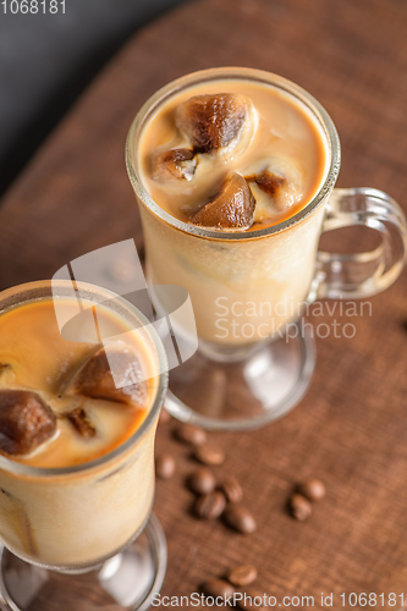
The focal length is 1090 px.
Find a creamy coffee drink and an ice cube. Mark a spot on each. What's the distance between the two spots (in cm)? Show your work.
Creamy coffee drink: pixel (230, 198), depth ~ 36.2 cm
Ice cube: pixel (218, 122), depth ~ 37.8 cm
Offset across the image ~ 2.8 cm
Depth offset = 37.8 - 36.2 = 1.6 cm
Distance = sqrt(offset across the image**2 + depth offset**2) = sqrt(2.8**2 + 1.6**2) = 3.2 cm
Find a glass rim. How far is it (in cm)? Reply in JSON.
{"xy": [224, 76], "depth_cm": 40.3}
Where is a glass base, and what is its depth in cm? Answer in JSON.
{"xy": [245, 384], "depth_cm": 46.8}
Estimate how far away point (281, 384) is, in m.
0.46
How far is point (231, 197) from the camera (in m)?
0.36
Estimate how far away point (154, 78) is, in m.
0.51
